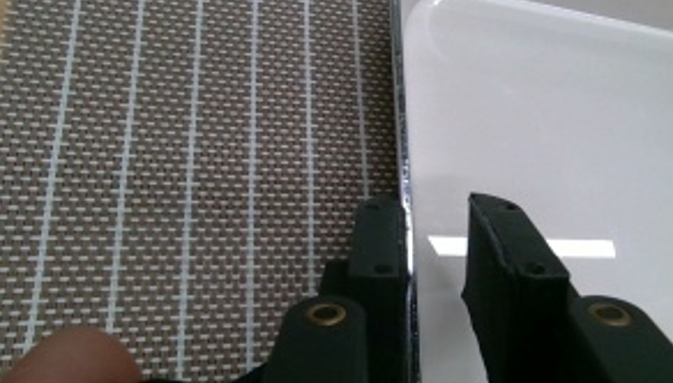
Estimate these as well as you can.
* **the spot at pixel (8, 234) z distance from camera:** 10.0 centimeters
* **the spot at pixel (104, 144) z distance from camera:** 10.9 centimeters
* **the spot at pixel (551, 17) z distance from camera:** 14.3 centimeters
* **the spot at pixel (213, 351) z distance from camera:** 10.0 centimeters
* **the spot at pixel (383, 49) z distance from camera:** 12.7 centimeters
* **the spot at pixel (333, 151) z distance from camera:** 11.9 centimeters
